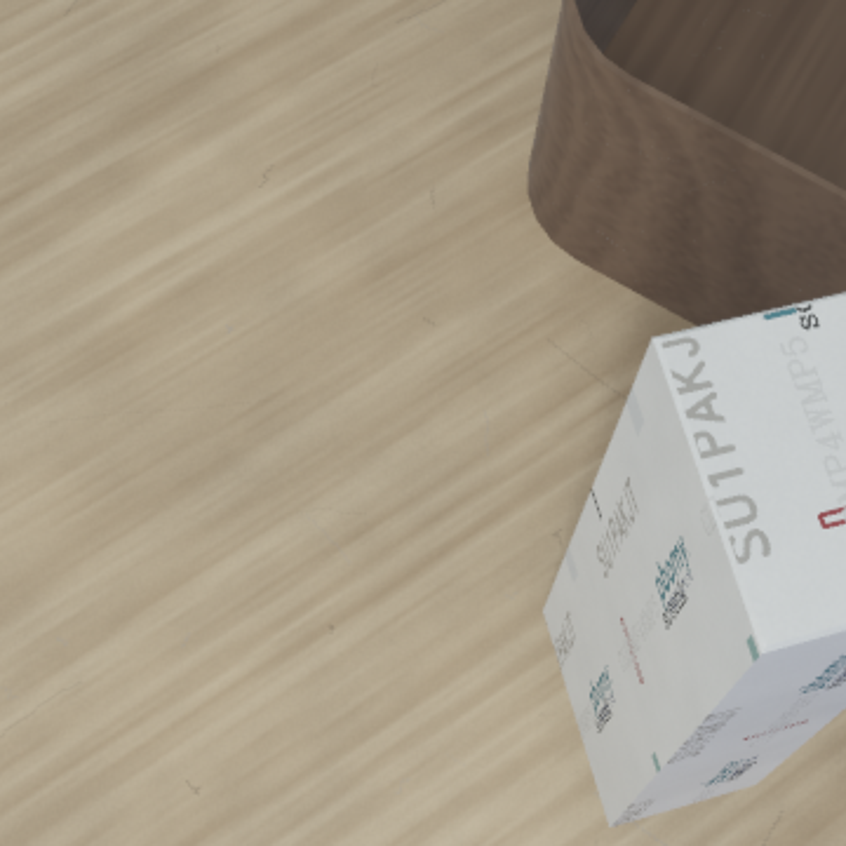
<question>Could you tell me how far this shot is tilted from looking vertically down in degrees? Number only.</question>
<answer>22</answer>
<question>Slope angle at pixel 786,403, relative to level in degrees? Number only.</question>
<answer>0</answer>
